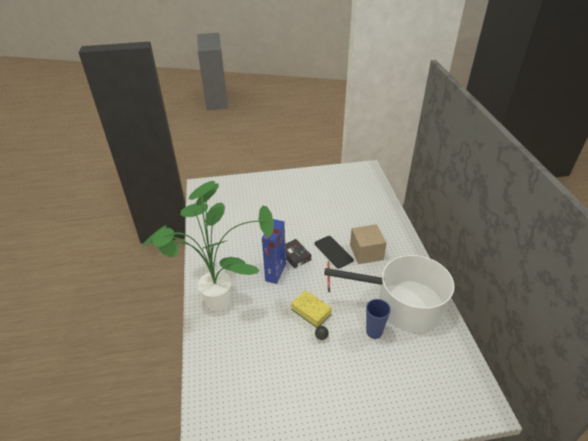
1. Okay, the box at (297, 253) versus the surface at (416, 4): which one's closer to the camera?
box at (297, 253)
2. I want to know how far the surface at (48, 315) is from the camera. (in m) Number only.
2.36
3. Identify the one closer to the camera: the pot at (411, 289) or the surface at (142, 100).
pot at (411, 289)
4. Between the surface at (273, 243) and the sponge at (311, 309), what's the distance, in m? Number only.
0.22
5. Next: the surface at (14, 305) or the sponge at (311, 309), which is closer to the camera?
sponge at (311, 309)
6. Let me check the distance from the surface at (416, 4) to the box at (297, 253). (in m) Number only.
1.43
